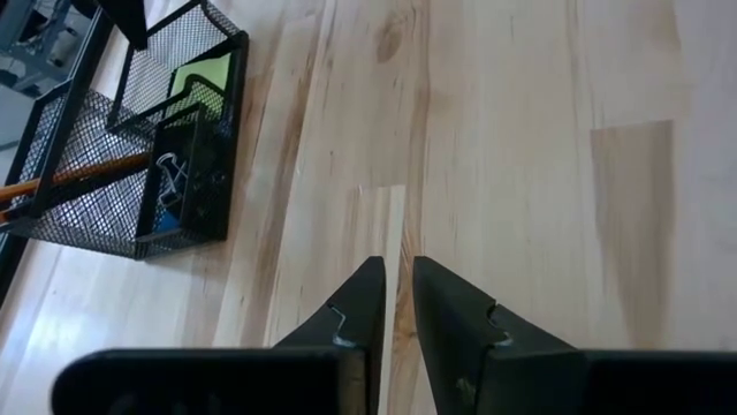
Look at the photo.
> Of the point at <601, 172> and the point at <413, 165>, is the latter farther from the camera?
Yes.
> Between the point at <297, 125> and the point at <60, 34>, which is nearer the lens?
The point at <297, 125>.
> Is the point at <499, 134> out past 0.5 metres from the camera?
No.
